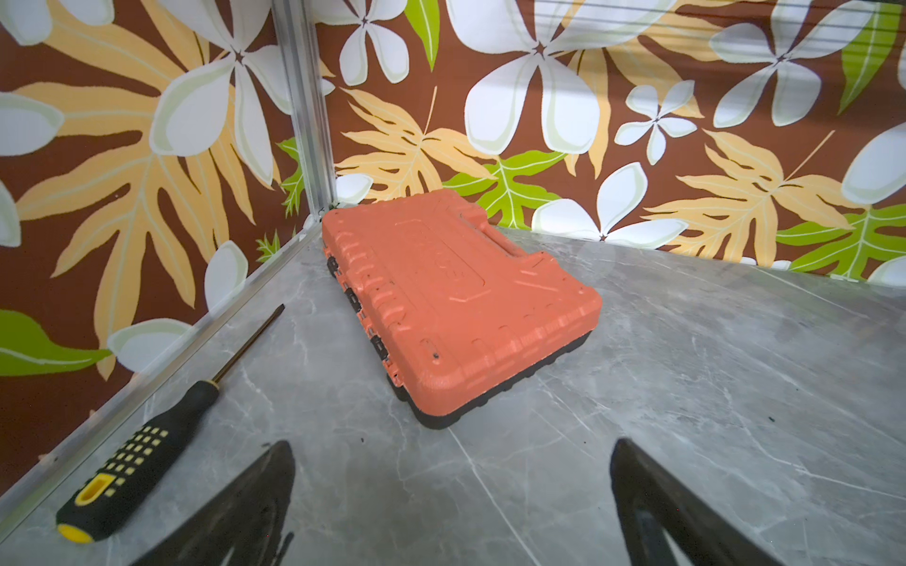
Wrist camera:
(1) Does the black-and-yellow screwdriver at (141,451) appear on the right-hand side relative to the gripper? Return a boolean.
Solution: false
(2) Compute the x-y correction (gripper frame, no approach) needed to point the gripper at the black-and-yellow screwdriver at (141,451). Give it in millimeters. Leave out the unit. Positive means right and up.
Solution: -188, -86
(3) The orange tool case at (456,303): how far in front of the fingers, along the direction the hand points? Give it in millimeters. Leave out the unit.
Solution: 165
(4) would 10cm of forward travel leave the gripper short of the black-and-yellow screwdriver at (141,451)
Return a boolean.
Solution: false
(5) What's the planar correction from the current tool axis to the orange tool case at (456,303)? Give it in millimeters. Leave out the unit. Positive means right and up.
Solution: 4, -48
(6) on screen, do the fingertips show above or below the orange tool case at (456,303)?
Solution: below
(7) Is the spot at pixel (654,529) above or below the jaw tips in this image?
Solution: below
